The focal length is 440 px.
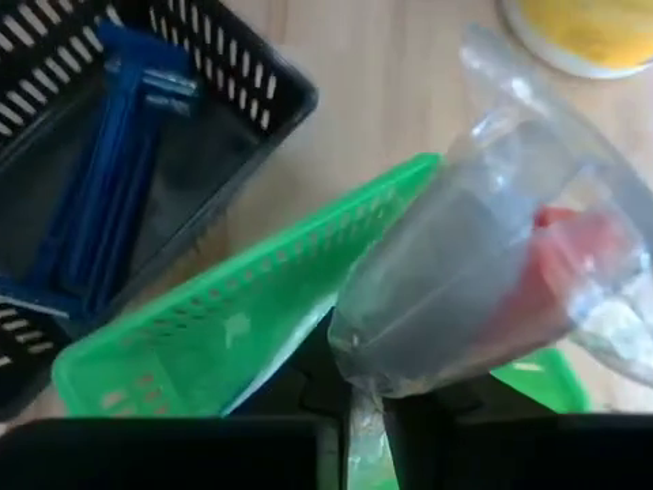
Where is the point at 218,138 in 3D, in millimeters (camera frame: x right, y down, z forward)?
(-49, -48, 200)

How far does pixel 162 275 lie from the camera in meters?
0.190

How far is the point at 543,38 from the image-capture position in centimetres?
21.4

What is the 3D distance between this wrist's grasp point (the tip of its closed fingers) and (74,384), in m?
0.096

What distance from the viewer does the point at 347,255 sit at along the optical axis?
0.654 ft

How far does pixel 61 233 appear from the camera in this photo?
18.4 centimetres

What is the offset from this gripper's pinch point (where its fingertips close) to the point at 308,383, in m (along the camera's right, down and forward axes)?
(-0.013, 0.001, -0.043)

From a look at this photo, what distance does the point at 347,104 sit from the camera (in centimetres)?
21.0

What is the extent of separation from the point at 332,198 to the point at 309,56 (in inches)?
2.74

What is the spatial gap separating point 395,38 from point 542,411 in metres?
0.201

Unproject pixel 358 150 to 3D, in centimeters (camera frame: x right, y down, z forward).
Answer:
(1.5, -4.4, 20.8)

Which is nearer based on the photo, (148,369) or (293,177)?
(148,369)

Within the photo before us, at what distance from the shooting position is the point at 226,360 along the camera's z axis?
0.615ft

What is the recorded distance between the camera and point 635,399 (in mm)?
211

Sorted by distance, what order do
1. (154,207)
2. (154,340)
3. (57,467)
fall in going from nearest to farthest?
(57,467) → (154,340) → (154,207)

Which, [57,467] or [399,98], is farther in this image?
[399,98]

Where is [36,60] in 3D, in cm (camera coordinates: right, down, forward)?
(-12.0, -7.6, 18.2)

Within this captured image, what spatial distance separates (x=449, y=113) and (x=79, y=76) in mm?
172

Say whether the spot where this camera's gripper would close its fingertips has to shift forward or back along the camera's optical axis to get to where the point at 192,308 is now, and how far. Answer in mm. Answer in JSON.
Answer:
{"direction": "forward", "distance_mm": 56}

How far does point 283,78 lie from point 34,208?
12.3 centimetres

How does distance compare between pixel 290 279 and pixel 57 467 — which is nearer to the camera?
pixel 57 467

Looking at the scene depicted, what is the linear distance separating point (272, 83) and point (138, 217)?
0.274ft

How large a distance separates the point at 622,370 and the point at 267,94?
20.7cm

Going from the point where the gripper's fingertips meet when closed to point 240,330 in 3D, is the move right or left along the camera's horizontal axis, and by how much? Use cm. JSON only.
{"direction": "left", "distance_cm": 4.7}

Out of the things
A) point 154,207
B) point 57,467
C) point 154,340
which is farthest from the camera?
point 154,207

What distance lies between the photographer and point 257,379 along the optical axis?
0.609ft

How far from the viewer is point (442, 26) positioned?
0.221 meters
